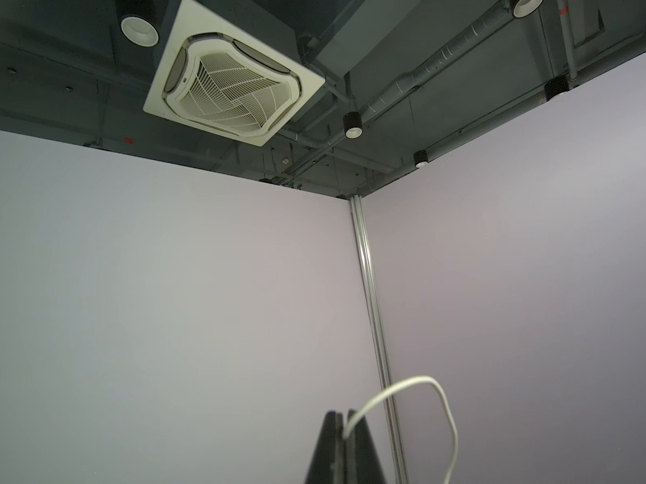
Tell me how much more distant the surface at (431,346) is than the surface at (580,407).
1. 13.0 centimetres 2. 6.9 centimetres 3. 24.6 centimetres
3

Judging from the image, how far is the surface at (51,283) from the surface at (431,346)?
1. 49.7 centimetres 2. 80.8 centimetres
2

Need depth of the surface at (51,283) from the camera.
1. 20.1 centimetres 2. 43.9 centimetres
2

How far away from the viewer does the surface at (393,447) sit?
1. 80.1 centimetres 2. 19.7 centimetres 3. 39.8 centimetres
1

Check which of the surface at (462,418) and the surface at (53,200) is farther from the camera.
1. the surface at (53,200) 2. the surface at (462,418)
2

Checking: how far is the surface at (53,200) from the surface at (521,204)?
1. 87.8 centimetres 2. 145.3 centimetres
1

